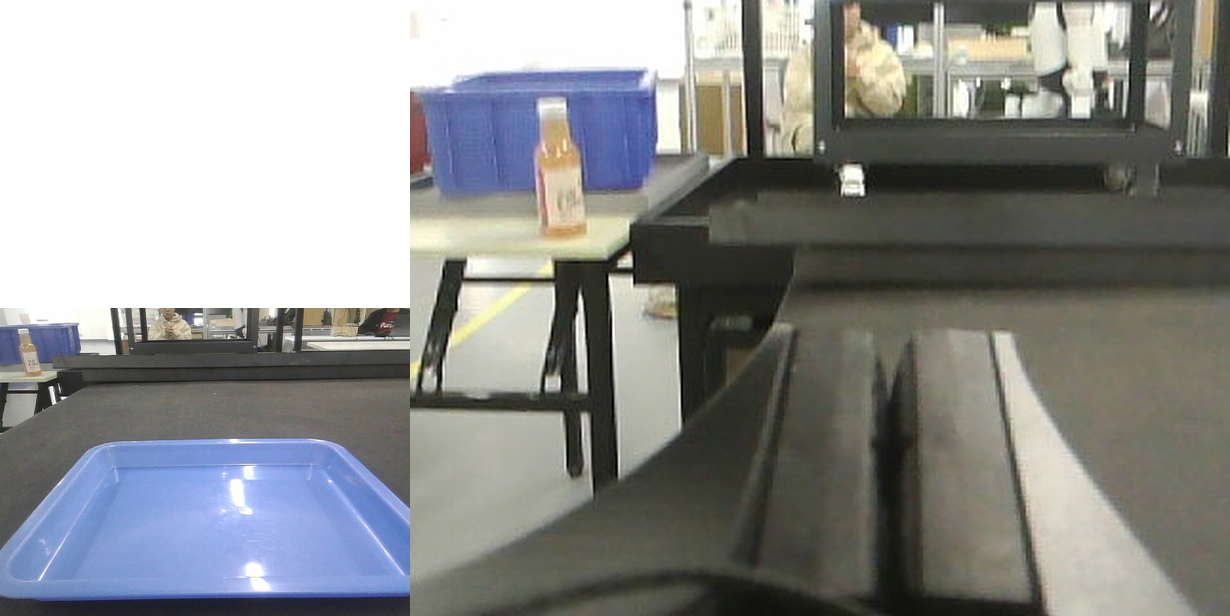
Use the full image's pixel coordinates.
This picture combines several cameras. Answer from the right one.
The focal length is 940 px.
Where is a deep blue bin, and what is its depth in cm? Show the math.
Pixel: (540, 129)
Edges: (429, 135), (655, 128)
Apparent span = √((655 - 429)² + (135 - 128)²) = 226 px
Physical span ≈ 31.6 cm
Distance from the camera = focal length × physical span / apparent span = 940 × 31.6 / 226 = 131.4 cm
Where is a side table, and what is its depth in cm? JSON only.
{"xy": [494, 237], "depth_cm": 125.2}
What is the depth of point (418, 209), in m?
1.349
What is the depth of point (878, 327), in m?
0.849
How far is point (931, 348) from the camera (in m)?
0.111
